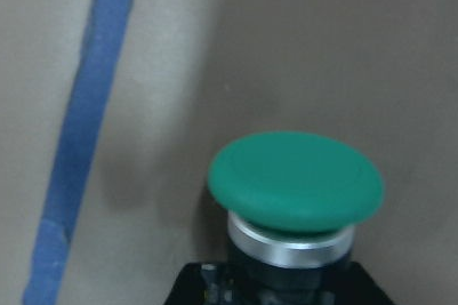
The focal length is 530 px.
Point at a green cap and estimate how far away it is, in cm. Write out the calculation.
Location: (298, 183)
Edge pixels: (209, 169), (382, 194)
Size in pixels = √((382 − 209)² + (194 − 169)²) = 175 px
Physical size ≈ 4.1 cm
Depth = focal length × physical size / size in pixels = 530 × 4.1 / 175 = 12.4 cm
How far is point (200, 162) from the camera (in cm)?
14.7
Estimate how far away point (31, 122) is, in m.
0.143
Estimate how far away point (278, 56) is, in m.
0.139
